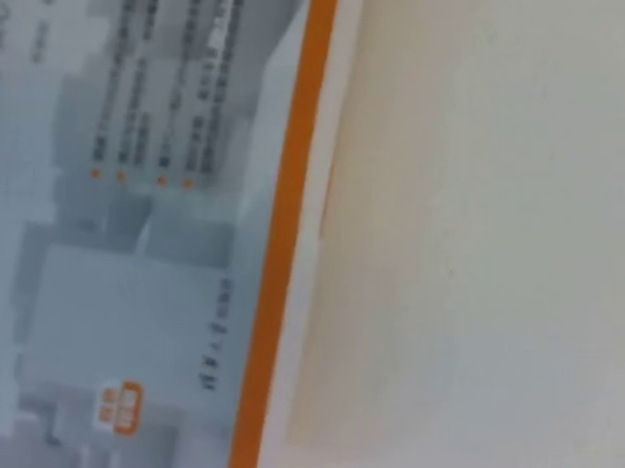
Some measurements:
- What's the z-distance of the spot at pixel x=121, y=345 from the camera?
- ~28.9 cm
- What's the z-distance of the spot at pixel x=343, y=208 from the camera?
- ~32.1 cm
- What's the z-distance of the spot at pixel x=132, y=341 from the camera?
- ~28.8 cm
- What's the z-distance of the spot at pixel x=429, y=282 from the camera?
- ~30.7 cm
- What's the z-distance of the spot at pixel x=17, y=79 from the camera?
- ~31.6 cm
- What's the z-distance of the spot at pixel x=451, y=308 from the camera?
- ~30.3 cm
